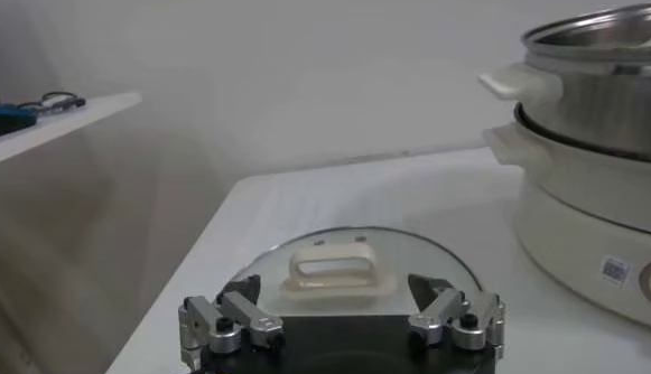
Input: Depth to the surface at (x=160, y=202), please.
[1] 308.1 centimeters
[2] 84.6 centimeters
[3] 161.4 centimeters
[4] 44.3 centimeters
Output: 2
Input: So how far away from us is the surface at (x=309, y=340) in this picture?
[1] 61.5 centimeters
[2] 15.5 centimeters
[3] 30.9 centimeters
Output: 2
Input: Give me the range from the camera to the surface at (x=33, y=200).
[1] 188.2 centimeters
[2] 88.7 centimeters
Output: 2
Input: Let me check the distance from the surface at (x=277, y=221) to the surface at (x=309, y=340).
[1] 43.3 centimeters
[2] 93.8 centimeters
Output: 1
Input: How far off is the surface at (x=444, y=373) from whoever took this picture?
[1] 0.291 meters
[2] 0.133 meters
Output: 2
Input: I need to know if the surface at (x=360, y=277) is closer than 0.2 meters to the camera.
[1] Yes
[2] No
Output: 2
